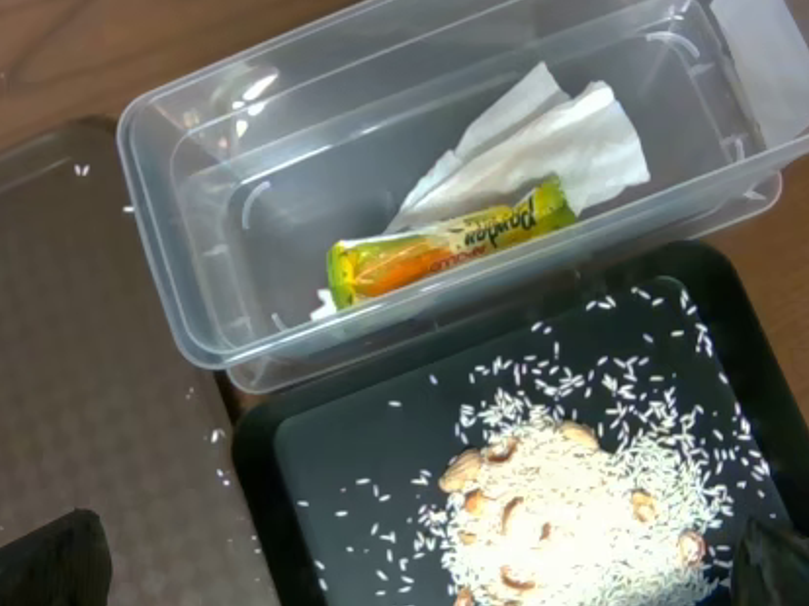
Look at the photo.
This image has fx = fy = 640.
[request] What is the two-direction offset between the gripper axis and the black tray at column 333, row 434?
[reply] Go 4.6 centimetres to the left and 12.6 centimetres down.
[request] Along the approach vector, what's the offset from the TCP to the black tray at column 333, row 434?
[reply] That'd be 22.9 centimetres.
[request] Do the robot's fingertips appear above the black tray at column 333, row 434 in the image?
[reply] No.
